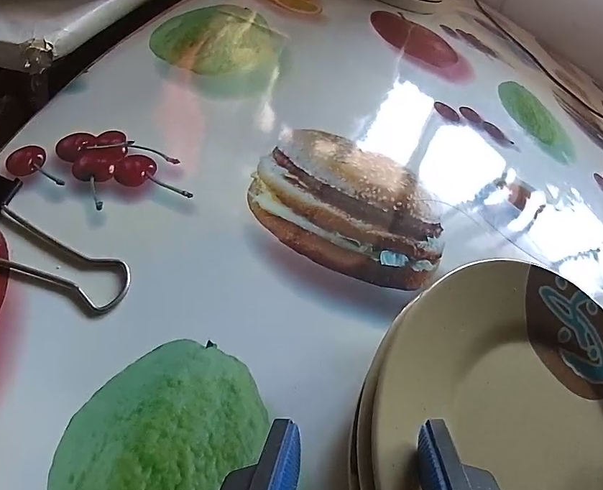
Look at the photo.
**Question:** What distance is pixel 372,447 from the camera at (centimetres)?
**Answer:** around 10 cm

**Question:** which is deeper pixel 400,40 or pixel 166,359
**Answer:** pixel 400,40

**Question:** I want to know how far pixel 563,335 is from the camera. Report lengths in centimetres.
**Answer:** around 15 cm

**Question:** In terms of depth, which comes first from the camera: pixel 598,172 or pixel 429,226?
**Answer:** pixel 429,226

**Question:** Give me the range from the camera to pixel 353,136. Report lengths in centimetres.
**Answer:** around 23 cm

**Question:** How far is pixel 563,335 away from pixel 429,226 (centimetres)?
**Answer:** around 8 cm

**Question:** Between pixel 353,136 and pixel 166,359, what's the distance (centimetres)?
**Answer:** around 15 cm

